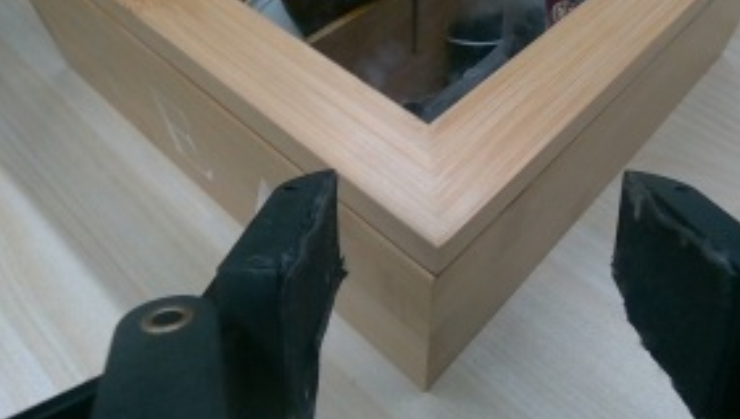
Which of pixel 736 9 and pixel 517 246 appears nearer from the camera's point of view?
pixel 517 246

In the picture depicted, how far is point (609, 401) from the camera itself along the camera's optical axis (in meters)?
0.177

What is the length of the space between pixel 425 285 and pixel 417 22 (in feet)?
0.362

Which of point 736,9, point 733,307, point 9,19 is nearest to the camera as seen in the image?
point 733,307

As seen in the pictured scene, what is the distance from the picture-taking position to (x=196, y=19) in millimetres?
158

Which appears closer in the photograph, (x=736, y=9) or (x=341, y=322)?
(x=341, y=322)

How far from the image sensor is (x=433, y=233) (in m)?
0.115

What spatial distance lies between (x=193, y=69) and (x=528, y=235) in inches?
4.09

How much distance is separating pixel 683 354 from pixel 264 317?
57mm

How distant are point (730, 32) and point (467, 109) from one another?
19.4cm

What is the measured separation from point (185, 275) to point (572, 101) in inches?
5.79

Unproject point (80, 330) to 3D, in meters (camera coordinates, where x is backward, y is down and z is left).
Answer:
(-0.203, 0.040, 0.095)

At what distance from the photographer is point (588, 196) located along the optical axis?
20.8 cm

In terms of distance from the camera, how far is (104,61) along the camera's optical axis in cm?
22.3

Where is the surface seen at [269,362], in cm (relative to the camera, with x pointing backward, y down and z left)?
(-7.2, 1.8, 1.2)

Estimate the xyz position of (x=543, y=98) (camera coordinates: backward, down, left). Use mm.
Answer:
(-136, -27, -43)

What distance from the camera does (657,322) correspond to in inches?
3.29

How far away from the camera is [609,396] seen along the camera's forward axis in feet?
0.586

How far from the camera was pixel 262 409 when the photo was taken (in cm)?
7.4

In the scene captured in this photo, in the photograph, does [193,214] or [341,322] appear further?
[193,214]

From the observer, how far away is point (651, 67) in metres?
0.162

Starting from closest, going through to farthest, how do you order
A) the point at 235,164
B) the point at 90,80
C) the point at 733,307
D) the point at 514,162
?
the point at 733,307 < the point at 514,162 < the point at 235,164 < the point at 90,80
